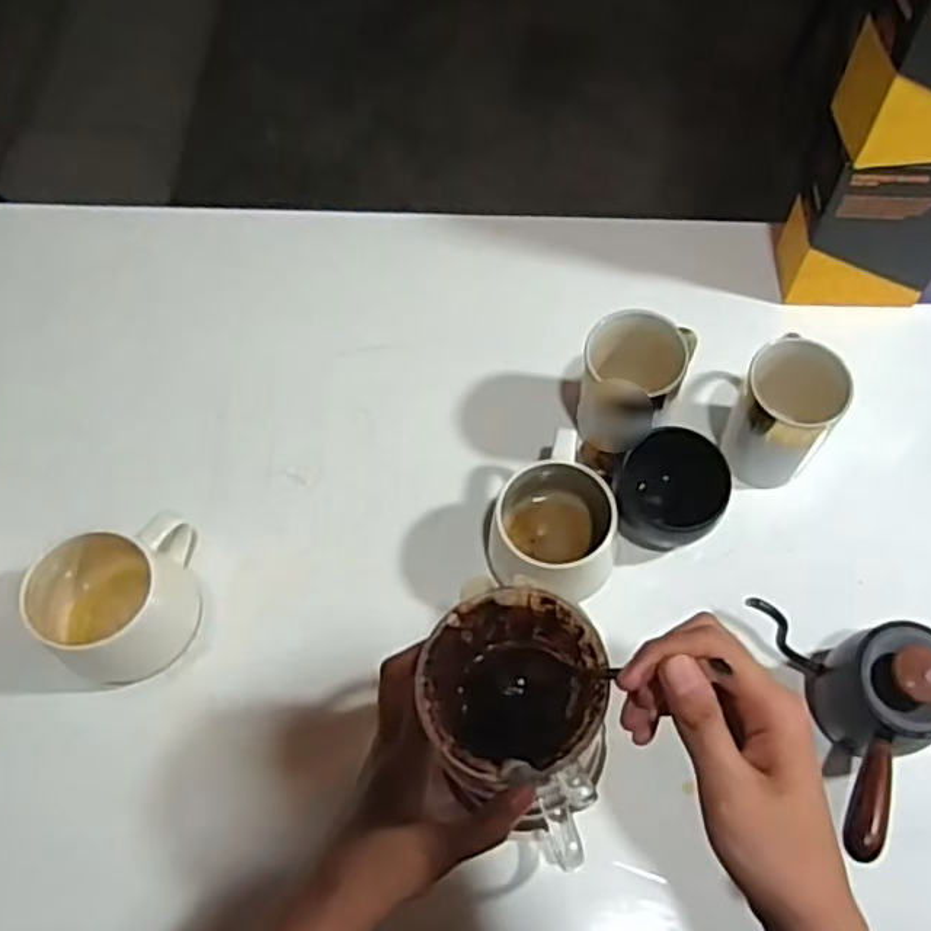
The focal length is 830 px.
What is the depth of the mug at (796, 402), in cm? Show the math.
Edge pixels: (816, 341), (759, 488)
True span ≈ 11.5 cm
Span in the image = √((816 − 759)² + (488 − 341)²) = 158 px
Depth = focal length × true span / span in the image = 830 × 11.5 / 158 = 60.4 cm
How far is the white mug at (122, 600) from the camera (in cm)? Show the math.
Edge pixels: (18, 600), (202, 600)
True span ≈ 12.1 cm
Span in the image = 202 − 18 = 184 px
Depth = focal length × true span / span in the image = 830 × 12.1 / 184 = 54.6 cm
